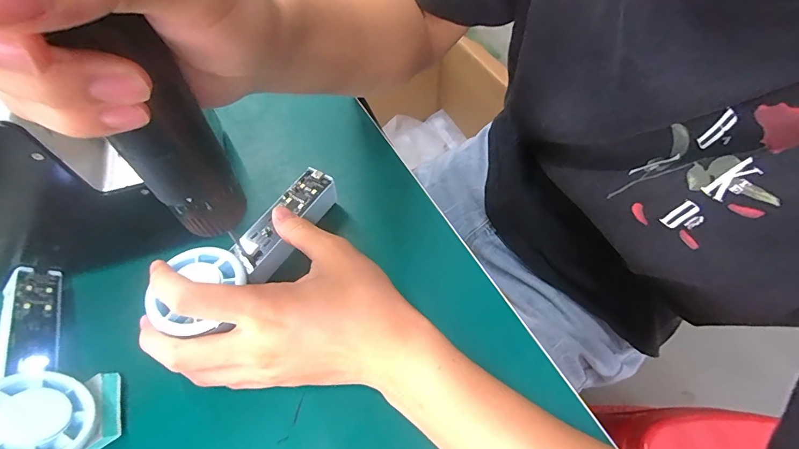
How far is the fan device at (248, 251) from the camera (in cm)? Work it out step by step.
Opposite edges: (309, 167), (170, 335)
Actual span: about 15.2 cm
Span in pixels = sqrt((309 - 170)^2 + (335 - 167)^2) = 218 px
Focal length: about 400 px
Depth = focal length * actual span / span in pixels = 400 * 15.2 / 218 = 27.9 cm
